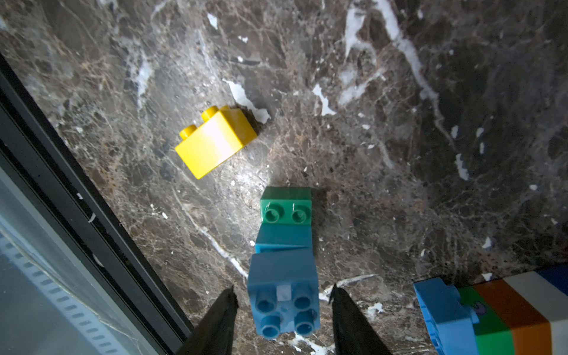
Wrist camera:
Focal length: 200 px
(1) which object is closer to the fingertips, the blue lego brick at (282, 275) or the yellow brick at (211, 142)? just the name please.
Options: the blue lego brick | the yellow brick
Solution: the blue lego brick
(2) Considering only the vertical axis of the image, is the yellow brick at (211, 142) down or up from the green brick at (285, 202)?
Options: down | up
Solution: up
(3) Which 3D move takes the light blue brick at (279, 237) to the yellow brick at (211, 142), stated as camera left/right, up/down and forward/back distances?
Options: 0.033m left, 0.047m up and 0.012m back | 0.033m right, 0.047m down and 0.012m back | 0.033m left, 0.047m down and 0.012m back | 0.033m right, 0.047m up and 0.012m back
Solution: 0.033m left, 0.047m up and 0.012m back
